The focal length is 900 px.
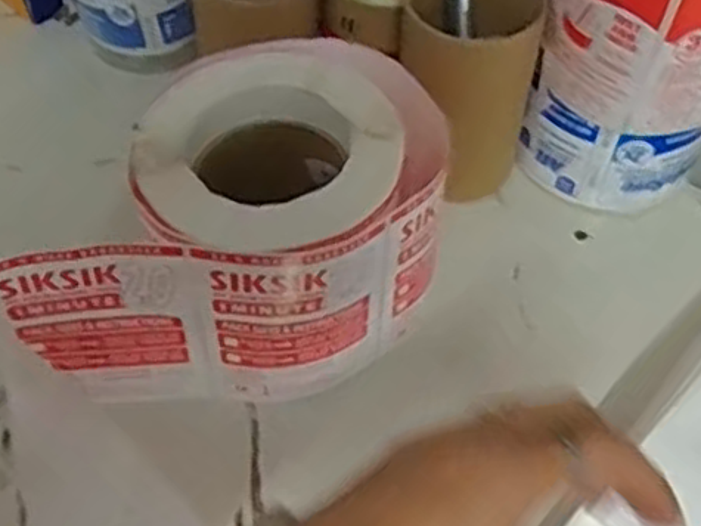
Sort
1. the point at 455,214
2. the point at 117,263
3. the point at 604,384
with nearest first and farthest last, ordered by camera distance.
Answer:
the point at 117,263 → the point at 604,384 → the point at 455,214

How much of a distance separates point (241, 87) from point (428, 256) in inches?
5.15

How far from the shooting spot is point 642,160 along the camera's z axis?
0.55 metres

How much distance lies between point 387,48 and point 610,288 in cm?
19.8

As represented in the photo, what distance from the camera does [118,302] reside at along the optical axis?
430 millimetres

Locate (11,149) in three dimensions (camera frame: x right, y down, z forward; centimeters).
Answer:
(-24.0, -8.0, 62.7)

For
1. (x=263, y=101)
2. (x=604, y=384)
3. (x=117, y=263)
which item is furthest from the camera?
(x=604, y=384)

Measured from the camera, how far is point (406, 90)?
1.535 feet

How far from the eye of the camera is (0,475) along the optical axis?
0.47 m

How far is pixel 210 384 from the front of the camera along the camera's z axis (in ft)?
1.58

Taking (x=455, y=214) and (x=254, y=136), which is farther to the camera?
(x=455, y=214)

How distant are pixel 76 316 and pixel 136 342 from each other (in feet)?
0.12

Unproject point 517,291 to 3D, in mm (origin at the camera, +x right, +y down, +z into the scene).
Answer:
(100, 17, 547)

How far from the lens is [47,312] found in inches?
16.91

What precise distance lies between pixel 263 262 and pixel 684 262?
29.1cm

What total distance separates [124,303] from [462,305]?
205 millimetres

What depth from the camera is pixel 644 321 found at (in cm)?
53.6

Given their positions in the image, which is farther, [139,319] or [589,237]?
[589,237]

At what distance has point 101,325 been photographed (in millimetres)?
442

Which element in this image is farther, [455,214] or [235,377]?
[455,214]

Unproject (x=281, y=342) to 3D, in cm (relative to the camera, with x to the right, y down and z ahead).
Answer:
(-3.5, 3.9, 45.1)

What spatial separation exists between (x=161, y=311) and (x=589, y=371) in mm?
245

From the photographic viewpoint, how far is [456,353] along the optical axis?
1.698 feet
